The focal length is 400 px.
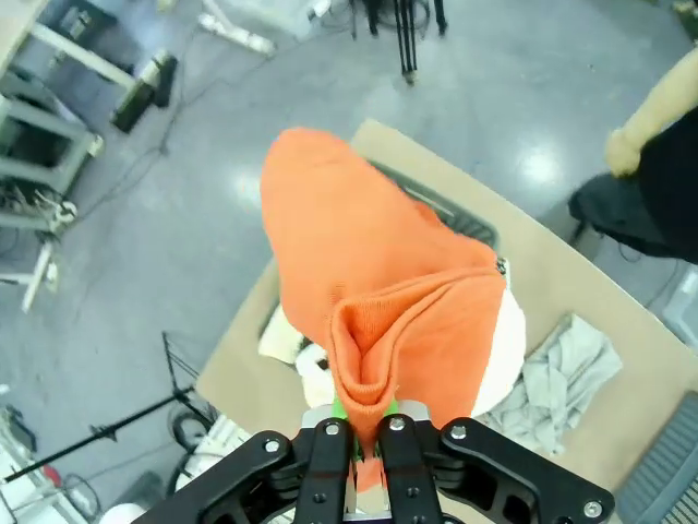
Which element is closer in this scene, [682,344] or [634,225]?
[682,344]

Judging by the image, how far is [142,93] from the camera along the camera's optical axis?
165.6 cm

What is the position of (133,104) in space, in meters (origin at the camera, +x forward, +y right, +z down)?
(1.664, -1.069, -0.791)

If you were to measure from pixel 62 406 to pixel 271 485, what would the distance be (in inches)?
99.99

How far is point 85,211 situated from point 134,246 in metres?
0.42

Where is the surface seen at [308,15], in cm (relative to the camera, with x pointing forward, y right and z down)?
(149.9, -17.3, -108.4)

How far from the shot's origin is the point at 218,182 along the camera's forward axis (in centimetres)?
163.9

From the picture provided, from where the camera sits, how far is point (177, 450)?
169.7cm

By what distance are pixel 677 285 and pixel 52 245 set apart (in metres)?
3.18

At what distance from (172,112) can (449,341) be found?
193.4 centimetres

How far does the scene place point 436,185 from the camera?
0.63 m

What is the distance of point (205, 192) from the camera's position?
164.9 centimetres

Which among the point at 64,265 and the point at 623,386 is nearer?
the point at 623,386

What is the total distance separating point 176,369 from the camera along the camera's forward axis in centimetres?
166.9

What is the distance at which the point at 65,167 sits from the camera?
1.61 m

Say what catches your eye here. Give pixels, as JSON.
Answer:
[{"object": "orange-red garment", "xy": [371, 284]}]

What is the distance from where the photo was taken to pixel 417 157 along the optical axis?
25.10 inches
